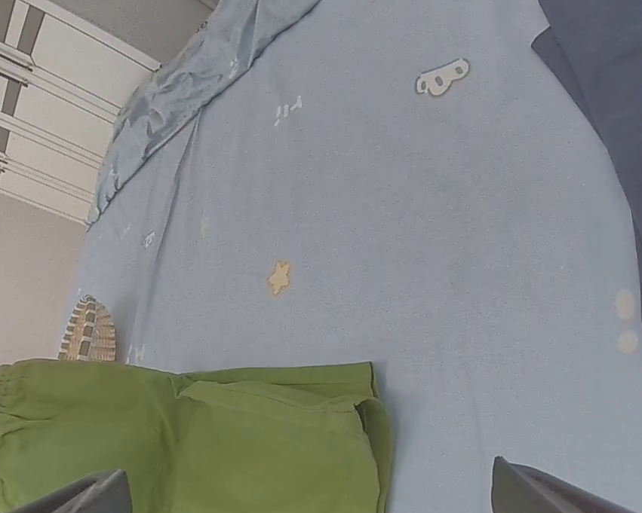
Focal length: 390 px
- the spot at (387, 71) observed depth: 37.6 cm
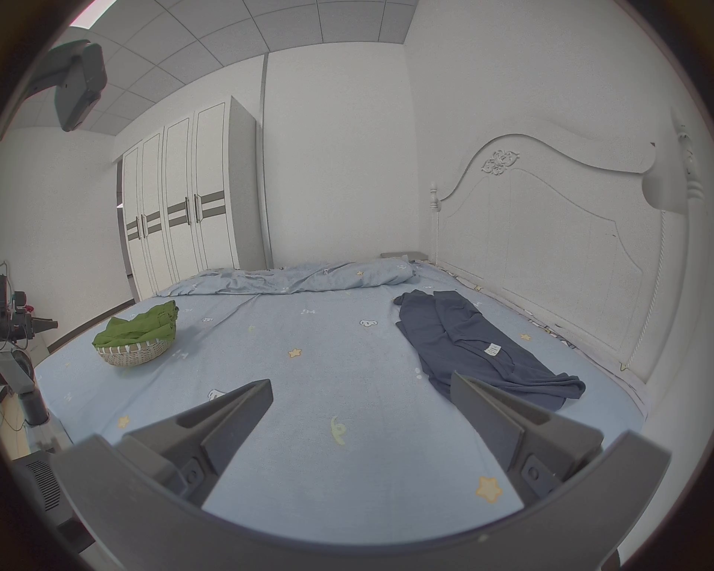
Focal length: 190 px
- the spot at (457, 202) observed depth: 94.4 cm
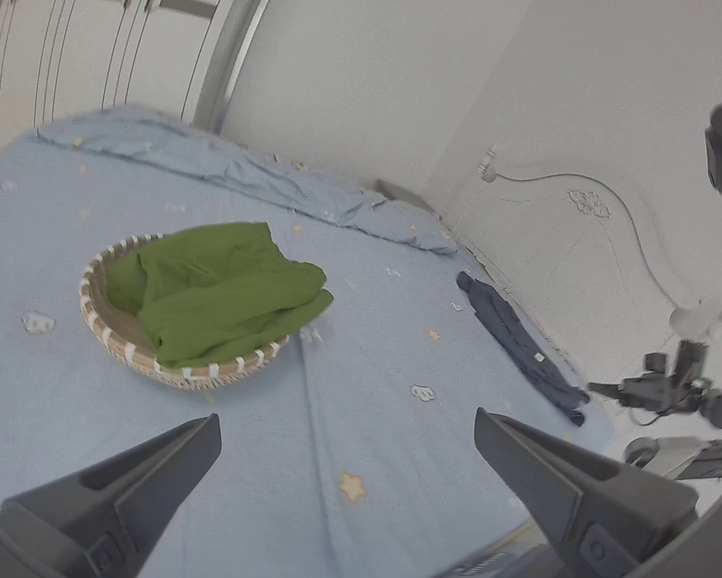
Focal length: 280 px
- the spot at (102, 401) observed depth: 22.1 cm
